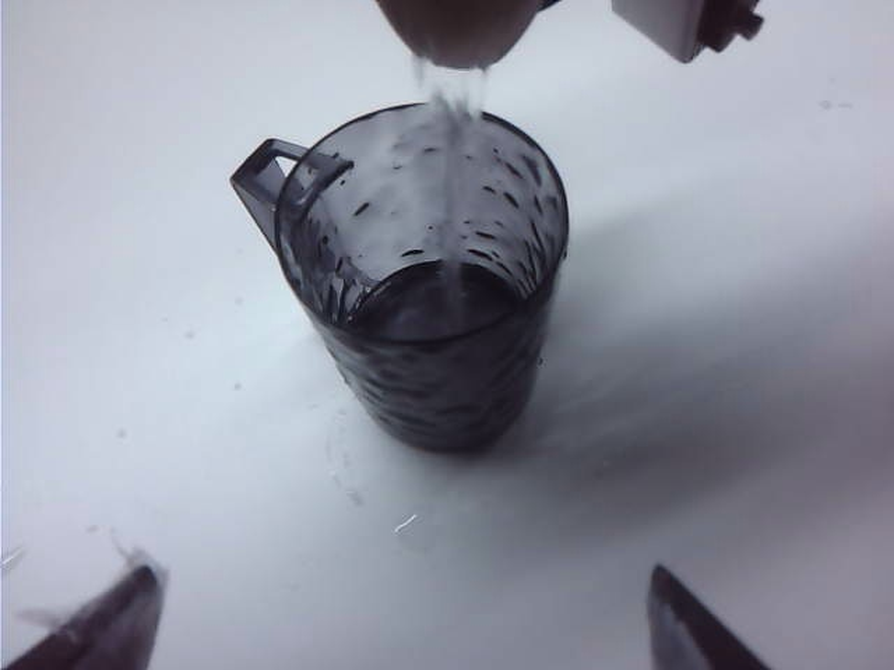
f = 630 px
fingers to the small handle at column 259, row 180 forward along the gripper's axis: 12 centimetres
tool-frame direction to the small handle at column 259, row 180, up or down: up
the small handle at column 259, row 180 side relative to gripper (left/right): left
